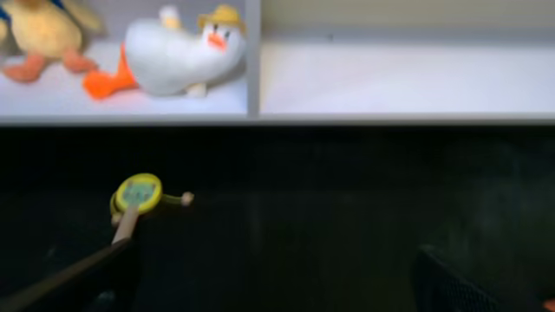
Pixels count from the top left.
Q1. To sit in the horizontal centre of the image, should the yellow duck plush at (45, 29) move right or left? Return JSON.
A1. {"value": "right"}

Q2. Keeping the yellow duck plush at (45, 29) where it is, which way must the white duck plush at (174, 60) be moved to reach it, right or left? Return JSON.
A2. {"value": "left"}

